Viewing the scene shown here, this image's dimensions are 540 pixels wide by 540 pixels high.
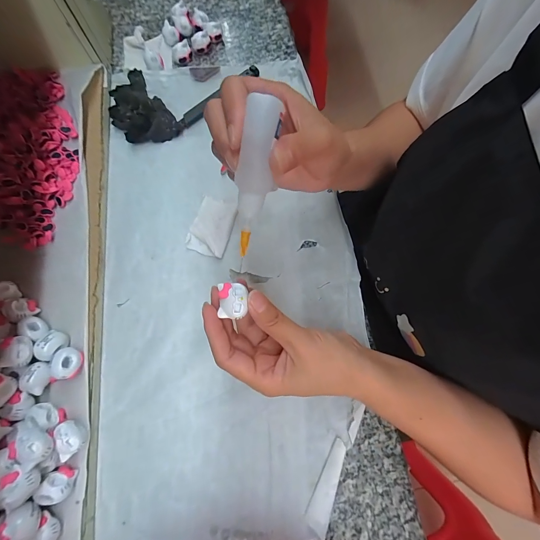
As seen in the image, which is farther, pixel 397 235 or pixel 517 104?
pixel 397 235

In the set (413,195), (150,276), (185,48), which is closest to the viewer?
(413,195)

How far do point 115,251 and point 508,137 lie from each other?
1.117ft

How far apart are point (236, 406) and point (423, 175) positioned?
24.9 cm

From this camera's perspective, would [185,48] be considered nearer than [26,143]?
No

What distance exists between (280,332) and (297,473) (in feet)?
0.444

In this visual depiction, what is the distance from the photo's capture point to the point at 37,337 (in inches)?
9.82

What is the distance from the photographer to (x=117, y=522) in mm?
233

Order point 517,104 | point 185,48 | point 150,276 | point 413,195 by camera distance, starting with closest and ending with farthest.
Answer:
point 517,104 → point 413,195 → point 150,276 → point 185,48

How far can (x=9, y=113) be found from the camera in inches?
12.86

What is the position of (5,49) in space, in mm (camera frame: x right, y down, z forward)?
(-359, -300, 389)

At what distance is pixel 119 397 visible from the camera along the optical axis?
26.0cm

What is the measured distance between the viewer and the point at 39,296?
11.02 inches

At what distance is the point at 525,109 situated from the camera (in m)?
0.171

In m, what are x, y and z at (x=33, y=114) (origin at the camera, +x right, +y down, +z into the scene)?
(-0.267, -0.175, 0.323)

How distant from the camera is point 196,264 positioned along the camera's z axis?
0.296m

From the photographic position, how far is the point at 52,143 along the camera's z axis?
0.314 m

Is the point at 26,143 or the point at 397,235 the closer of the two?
the point at 397,235

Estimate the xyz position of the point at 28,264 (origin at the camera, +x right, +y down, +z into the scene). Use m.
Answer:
(-0.242, -0.006, 0.287)

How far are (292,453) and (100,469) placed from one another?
16.6 centimetres

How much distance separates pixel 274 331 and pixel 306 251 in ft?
0.410

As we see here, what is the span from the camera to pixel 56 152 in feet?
1.011

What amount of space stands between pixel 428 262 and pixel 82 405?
11.99 inches
